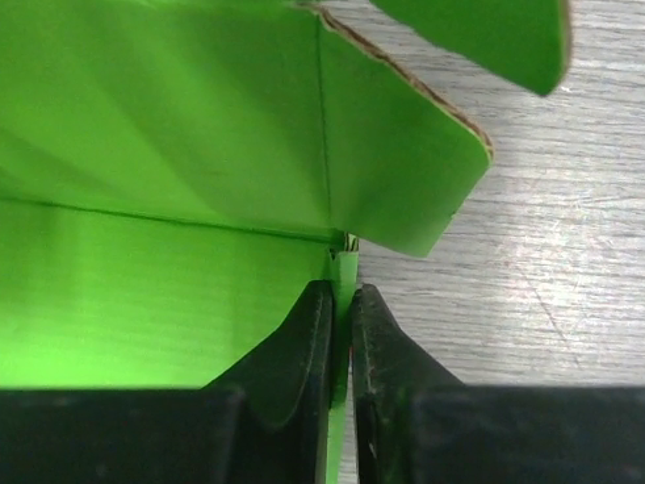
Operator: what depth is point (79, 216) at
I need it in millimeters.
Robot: 155 millimeters
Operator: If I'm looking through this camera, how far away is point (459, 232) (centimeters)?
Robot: 15.1 centimeters
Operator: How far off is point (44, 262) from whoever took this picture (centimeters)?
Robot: 15.8 centimeters
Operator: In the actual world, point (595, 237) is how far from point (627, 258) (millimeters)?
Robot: 11 millimeters
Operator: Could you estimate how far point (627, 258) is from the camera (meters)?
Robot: 0.148 meters
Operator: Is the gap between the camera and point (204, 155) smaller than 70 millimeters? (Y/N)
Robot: N
